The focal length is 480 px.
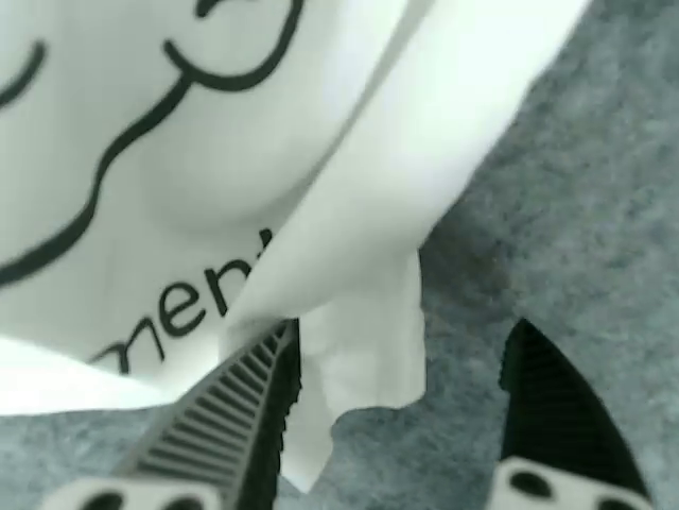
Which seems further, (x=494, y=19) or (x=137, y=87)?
(x=137, y=87)

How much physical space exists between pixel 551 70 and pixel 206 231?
0.293 feet

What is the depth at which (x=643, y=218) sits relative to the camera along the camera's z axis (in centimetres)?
11.9

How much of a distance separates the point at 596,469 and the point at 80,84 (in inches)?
6.05

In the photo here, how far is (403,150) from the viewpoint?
11.1 centimetres

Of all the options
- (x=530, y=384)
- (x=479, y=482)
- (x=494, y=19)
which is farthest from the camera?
(x=479, y=482)

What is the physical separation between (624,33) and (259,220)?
0.093 meters

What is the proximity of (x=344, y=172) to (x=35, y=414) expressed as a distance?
0.117m

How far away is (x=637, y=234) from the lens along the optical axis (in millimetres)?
120

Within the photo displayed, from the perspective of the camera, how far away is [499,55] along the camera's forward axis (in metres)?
0.104

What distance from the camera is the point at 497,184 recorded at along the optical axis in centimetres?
11.5

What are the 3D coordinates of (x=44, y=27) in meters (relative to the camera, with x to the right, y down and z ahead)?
(-0.063, -0.049, 0.103)

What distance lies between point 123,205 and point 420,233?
8.6 centimetres

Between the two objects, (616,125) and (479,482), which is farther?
(479,482)

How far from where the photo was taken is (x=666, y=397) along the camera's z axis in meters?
0.140

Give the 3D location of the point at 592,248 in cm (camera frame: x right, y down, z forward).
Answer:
(6.5, -0.2, 12.2)

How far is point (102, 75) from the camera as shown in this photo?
0.128 m

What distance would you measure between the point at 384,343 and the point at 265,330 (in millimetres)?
41

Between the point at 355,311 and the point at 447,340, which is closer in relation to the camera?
the point at 447,340

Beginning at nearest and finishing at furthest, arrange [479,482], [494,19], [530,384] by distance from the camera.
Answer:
1. [494,19]
2. [530,384]
3. [479,482]

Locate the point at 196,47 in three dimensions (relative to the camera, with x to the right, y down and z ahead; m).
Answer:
(-0.031, -0.046, 0.105)

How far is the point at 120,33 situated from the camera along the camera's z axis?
119 millimetres

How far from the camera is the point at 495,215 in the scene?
0.388 feet
